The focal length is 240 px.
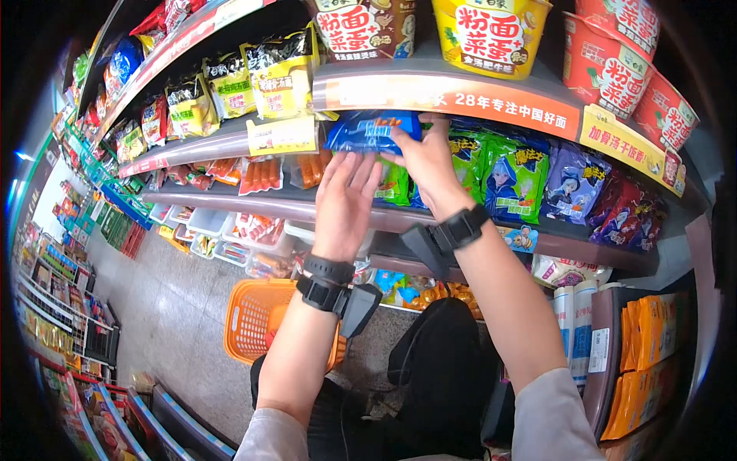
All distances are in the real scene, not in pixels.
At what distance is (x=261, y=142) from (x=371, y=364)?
33.30 inches

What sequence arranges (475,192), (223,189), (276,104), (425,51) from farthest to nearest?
1. (223,189)
2. (475,192)
3. (276,104)
4. (425,51)

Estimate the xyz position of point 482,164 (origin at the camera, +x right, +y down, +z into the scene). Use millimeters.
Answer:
(191, -119, 359)

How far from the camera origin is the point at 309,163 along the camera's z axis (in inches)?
19.63

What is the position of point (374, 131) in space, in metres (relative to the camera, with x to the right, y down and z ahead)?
(0.005, -0.147, 0.314)

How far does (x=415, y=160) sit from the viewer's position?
0.254 m

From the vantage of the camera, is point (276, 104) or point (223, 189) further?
point (223, 189)

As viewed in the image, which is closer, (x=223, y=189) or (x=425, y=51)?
(x=425, y=51)

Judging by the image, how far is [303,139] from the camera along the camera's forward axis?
31.6cm

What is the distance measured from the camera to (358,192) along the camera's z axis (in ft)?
1.092

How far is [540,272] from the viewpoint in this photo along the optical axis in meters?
0.489

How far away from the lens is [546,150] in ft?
1.056

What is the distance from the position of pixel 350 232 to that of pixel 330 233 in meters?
0.026

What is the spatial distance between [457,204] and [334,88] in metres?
0.192

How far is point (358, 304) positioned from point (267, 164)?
0.463 m

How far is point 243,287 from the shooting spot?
0.768 meters

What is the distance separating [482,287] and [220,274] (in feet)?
4.427

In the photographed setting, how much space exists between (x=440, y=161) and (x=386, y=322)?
0.786 metres

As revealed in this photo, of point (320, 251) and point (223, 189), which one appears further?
point (223, 189)

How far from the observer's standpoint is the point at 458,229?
9.13 inches

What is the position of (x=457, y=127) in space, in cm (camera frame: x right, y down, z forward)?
(14.6, -18.1, 35.2)

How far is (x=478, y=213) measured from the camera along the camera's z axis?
228 millimetres

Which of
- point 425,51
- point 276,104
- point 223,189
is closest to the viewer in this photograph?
point 425,51
